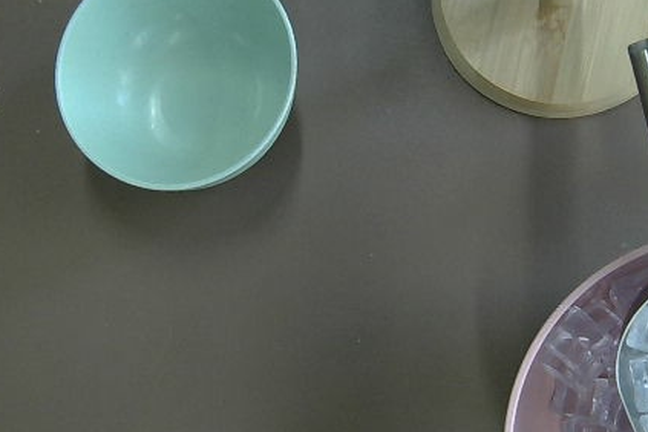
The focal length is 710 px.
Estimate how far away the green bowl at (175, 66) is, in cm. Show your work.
Real size ~ 13.4 cm
Edge pixels: (55, 70), (296, 70)
Apparent size = 296 - 55 = 241 px
Distance = focal length * real size / apparent size = 710 * 13.4 / 241 = 39.5 cm
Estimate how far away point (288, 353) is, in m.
0.417
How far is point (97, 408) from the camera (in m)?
0.425
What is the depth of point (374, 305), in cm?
41.5
